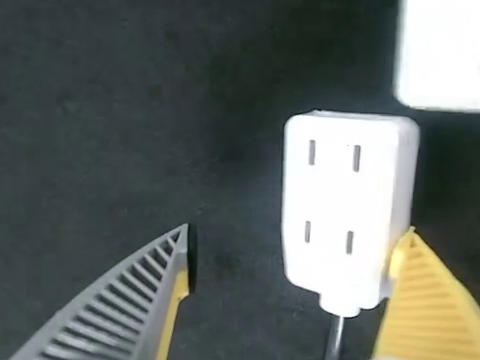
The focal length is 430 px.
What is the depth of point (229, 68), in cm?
12.7
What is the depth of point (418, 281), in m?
0.102
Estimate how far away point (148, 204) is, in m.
0.143
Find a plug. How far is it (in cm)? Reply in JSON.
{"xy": [348, 162], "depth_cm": 10.4}
